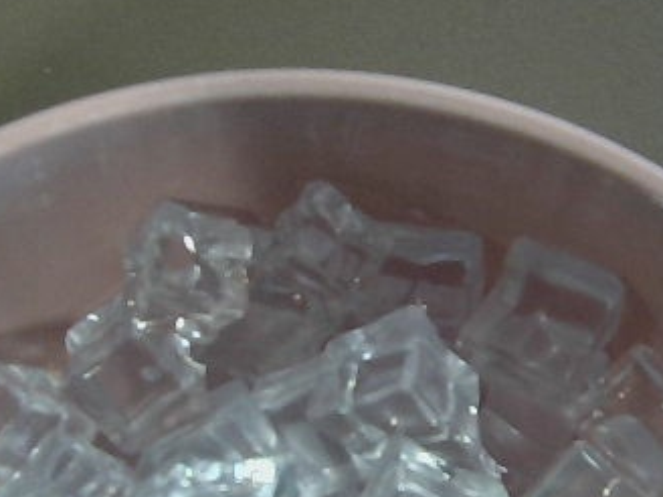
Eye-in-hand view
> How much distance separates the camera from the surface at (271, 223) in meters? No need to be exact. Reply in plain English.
Estimated at 0.17 metres.
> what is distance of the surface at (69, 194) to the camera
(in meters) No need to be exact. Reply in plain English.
I'd estimate 0.15 metres.
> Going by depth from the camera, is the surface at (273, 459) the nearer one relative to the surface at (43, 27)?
Yes.
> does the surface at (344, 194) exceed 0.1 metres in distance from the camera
Yes.
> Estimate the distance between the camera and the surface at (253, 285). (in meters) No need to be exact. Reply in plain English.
Around 0.18 metres.
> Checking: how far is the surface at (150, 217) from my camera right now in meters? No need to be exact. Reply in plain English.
It's roughly 0.17 metres from the lens.
